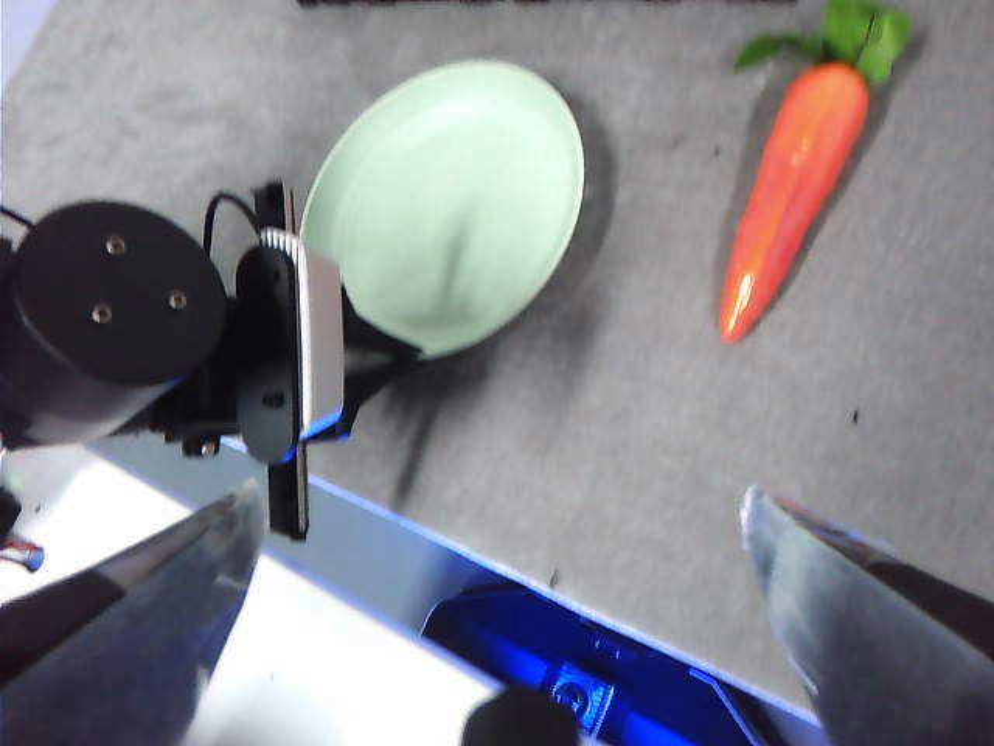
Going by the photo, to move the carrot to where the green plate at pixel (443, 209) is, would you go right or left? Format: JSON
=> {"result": "left"}
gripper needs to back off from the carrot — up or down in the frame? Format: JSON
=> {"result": "down"}
